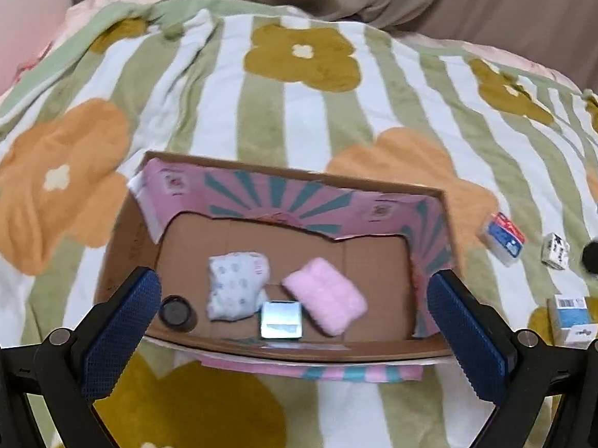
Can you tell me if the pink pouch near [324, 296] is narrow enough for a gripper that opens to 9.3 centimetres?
yes
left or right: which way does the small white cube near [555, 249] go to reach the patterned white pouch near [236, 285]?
left
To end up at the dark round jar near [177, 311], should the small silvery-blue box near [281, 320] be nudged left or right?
left
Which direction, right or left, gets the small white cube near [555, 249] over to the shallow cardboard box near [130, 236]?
left
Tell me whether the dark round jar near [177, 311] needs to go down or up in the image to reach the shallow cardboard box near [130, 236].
up
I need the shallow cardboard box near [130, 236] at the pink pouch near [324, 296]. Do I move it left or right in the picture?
right
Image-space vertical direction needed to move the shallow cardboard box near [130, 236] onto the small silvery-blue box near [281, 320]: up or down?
down
